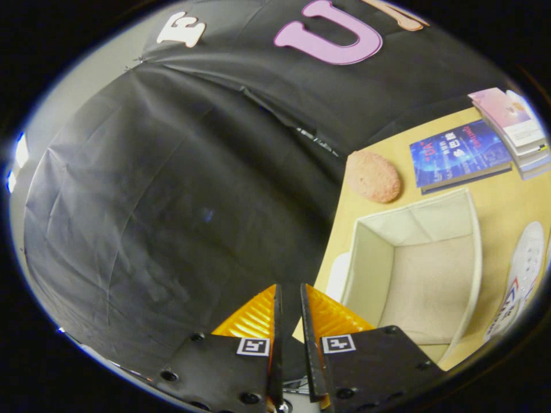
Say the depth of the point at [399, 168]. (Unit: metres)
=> 0.460 m
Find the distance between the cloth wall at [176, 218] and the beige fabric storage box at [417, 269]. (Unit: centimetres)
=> 65.1 cm
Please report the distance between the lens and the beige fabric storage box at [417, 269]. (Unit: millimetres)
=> 269 mm
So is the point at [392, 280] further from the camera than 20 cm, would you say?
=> Yes
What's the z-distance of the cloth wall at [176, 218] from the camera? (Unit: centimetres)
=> 53.4 cm
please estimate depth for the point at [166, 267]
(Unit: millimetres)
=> 487 mm
